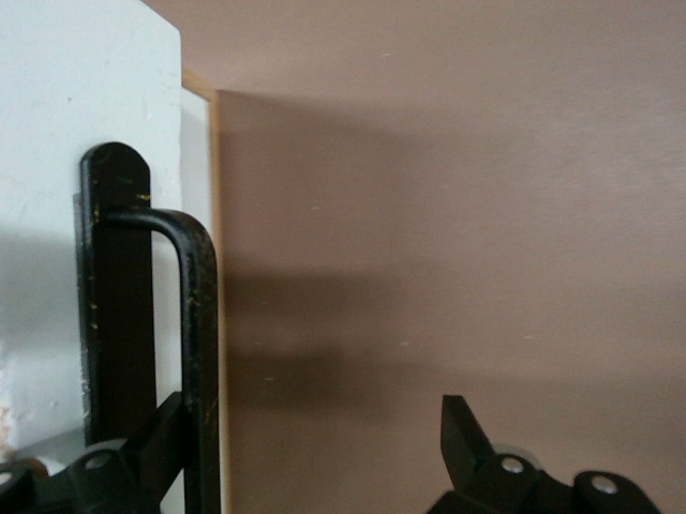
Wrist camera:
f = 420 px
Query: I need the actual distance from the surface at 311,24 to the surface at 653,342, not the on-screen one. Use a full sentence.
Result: A string stretched from the surface at 311,24 to the surface at 653,342 would measure 29.0 centimeters.
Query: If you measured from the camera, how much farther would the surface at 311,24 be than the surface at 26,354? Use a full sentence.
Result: The difference in camera distance, the surface at 311,24 minus the surface at 26,354, is 14.2 centimeters.
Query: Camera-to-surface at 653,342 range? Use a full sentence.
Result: The camera sees the surface at 653,342 at a depth of 24.2 centimeters.
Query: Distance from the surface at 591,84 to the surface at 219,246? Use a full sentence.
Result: The vector from the surface at 219,246 to the surface at 591,84 has a length of 25.8 centimeters.
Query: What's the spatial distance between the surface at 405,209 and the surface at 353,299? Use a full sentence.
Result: The surface at 405,209 and the surface at 353,299 sit about 6.9 centimeters from each other.
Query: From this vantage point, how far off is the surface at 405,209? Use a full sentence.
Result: From the look of it, the surface at 405,209 is 26.9 centimeters from the camera.
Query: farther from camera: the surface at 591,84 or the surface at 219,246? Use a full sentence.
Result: In terms of distance to the camera, between the surface at 591,84 and the surface at 219,246 the larger belongs to the surface at 219,246.
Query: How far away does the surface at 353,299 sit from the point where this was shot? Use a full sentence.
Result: From the viewpoint of this photo, the surface at 353,299 is 28.1 centimeters away.
